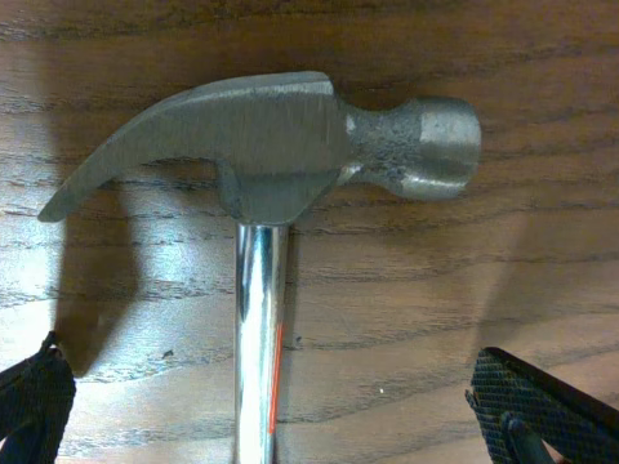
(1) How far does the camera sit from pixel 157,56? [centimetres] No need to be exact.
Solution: 7
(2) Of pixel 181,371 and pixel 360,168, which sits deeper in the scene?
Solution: pixel 181,371
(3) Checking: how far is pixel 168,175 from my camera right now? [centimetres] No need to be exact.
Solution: 8
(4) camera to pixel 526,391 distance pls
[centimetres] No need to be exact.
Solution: 8
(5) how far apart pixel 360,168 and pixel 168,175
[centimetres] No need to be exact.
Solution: 4
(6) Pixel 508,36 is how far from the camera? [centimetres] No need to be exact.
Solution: 7
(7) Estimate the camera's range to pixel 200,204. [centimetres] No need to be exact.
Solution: 8
